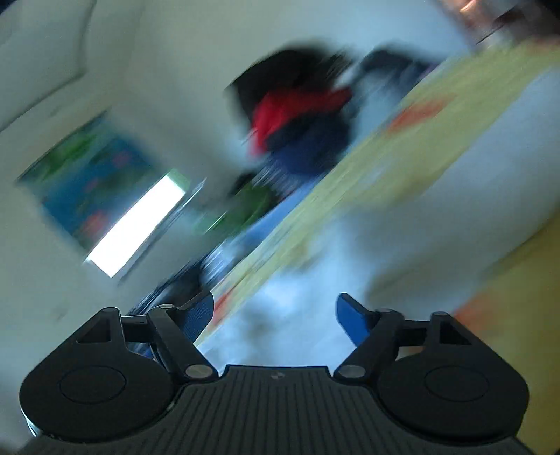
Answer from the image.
Prompt: Camera-to-point at (388, 139) range? Reply in plain English.
Response: Looks like 0.42 m.

Prompt: What's the distance from my viewpoint to the point at (328, 67)? Reply in plain English.
Response: About 1.30 m.

Prompt: How far is the point at (271, 18) from me, looking through this camera? Reply in plain English.
Response: Its depth is about 1.44 m.

Prompt: What depth does the camera see the point at (341, 117) at? Reply in plain English.
Response: It's 1.35 m away.

Prompt: For the point at (212, 262) and the point at (406, 39), which is farther from the camera? Reply in plain English.
Response: It would be the point at (406, 39).

